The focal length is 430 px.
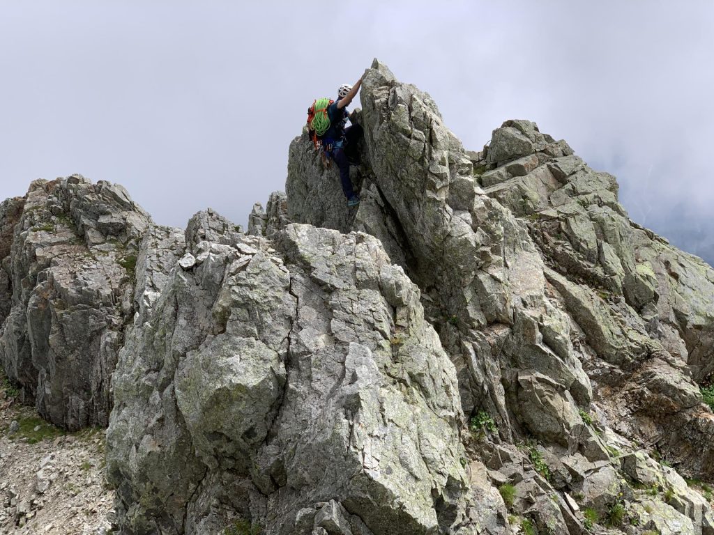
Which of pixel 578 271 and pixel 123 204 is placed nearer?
pixel 578 271

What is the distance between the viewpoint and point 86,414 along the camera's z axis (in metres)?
37.1

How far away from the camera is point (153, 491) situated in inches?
597

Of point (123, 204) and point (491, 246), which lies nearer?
point (491, 246)

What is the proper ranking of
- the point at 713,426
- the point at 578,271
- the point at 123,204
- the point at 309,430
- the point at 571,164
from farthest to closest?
the point at 123,204 → the point at 571,164 → the point at 578,271 → the point at 713,426 → the point at 309,430

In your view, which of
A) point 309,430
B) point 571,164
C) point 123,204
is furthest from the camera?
point 123,204

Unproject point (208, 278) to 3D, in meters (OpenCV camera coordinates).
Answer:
(-5.76, 0.45, 16.58)

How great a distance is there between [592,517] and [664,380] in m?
10.9

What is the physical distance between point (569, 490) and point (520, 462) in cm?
234

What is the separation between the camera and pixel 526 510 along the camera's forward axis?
648 inches

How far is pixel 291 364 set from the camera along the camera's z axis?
14766 millimetres

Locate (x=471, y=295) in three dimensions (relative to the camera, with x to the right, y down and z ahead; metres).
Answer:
(5.70, 1.41, 21.34)

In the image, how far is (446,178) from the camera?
71.5 ft

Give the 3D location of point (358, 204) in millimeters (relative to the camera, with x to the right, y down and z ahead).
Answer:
(63, -3791, 25625)

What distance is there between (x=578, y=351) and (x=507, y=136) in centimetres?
2165

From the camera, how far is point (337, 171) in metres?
27.6

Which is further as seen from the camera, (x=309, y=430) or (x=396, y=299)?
(x=396, y=299)

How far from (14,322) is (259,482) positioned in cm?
4292

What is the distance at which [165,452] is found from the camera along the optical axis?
15.1 metres

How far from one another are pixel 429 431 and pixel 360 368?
3184 millimetres

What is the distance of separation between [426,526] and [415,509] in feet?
2.07

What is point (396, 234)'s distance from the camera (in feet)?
78.4

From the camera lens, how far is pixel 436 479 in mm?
13180
